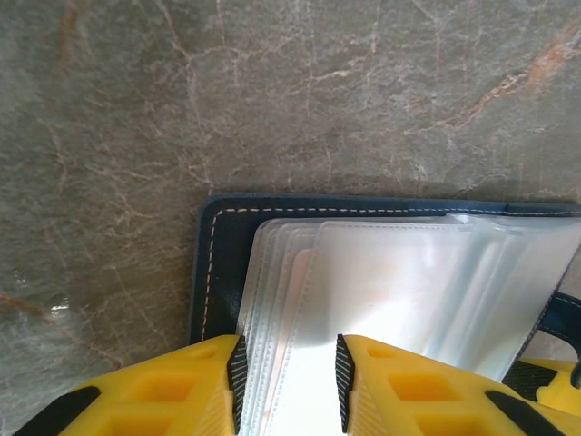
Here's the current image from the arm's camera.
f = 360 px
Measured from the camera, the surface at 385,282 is 99 mm away.
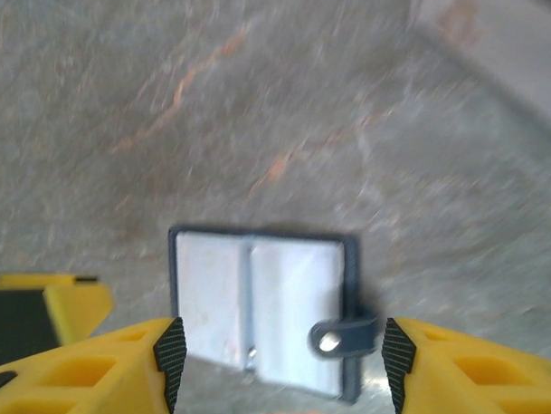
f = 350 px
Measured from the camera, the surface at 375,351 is 214 mm away.
